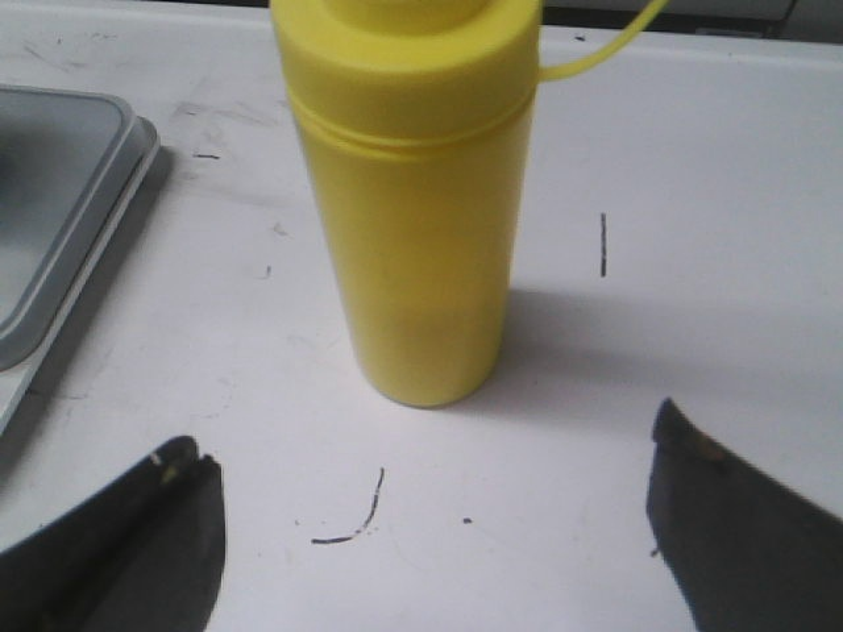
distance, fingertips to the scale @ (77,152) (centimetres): 25.9
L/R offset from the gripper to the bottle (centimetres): left by 0.5
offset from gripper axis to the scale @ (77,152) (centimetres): left by 15.9 and up by 3.0
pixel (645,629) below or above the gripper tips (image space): below
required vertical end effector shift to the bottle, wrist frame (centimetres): up by 6.4
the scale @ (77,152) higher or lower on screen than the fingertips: higher
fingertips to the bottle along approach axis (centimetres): 4.1
